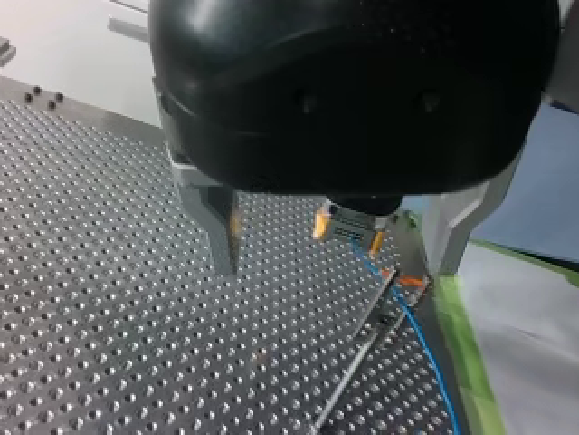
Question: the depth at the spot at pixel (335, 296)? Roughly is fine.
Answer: 603 mm

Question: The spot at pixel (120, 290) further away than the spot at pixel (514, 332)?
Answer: no

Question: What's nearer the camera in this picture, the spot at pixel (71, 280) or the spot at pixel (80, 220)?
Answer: the spot at pixel (71, 280)

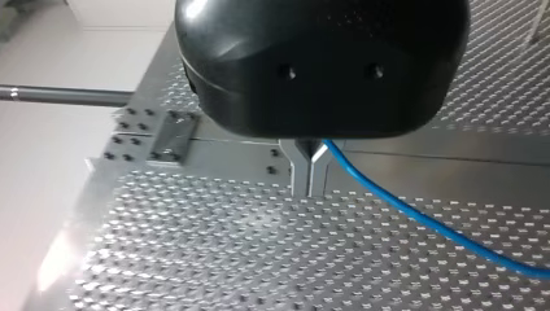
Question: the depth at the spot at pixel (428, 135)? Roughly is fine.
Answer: 543 mm

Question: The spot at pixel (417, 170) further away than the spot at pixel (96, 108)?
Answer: no

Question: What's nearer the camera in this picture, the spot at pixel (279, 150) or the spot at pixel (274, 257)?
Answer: the spot at pixel (274, 257)

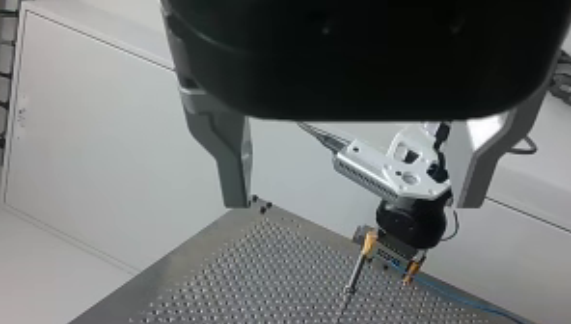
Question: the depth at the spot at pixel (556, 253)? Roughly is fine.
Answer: 1383 mm

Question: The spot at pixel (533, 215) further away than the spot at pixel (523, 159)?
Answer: no

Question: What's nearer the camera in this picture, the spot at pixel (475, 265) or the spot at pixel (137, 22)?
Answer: the spot at pixel (475, 265)

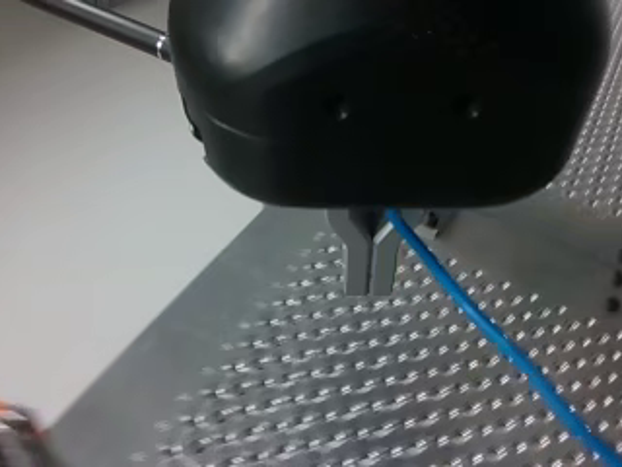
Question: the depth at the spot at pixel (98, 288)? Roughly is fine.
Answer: 389 mm

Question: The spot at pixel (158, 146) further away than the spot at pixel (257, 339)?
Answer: yes

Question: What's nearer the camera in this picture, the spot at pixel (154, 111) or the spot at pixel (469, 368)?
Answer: the spot at pixel (469, 368)

